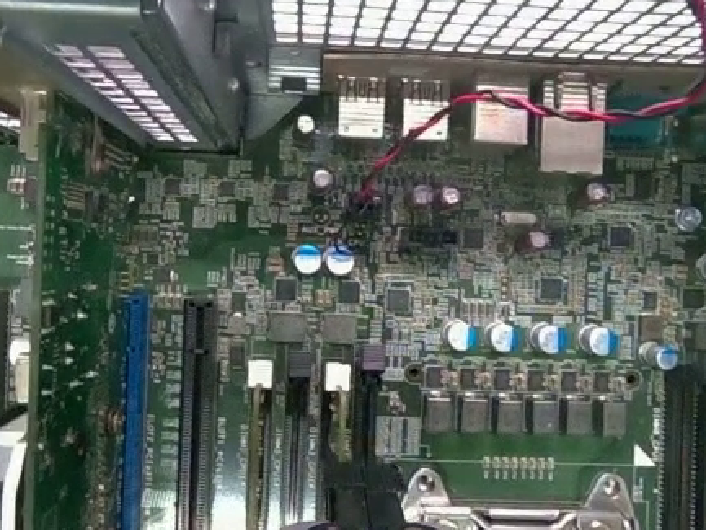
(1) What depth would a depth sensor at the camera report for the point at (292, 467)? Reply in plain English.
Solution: The picture puts the point at (292, 467) at a depth of 18.9 centimeters.
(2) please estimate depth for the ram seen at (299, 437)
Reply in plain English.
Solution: The ram seen at (299, 437) is at a depth of 18.9 centimeters.
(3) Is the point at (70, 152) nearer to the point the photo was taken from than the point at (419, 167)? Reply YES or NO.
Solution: YES.
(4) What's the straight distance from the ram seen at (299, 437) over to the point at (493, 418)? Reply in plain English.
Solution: The segment joining the ram seen at (299, 437) and the point at (493, 418) has a length of 5.8 centimeters.
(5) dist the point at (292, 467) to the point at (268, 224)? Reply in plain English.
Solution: Straight-line distance, the point at (292, 467) to the point at (268, 224): 7.1 centimeters.
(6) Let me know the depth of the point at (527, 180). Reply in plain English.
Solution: Relative to the camera, the point at (527, 180) sits at a depth of 19.6 centimeters.
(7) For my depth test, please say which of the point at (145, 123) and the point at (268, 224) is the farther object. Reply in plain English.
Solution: Of the point at (145, 123) and the point at (268, 224), the one farther from the camera is the point at (268, 224).
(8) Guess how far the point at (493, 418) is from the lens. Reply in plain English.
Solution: From the viewpoint of this photo, the point at (493, 418) is 19.5 centimeters away.
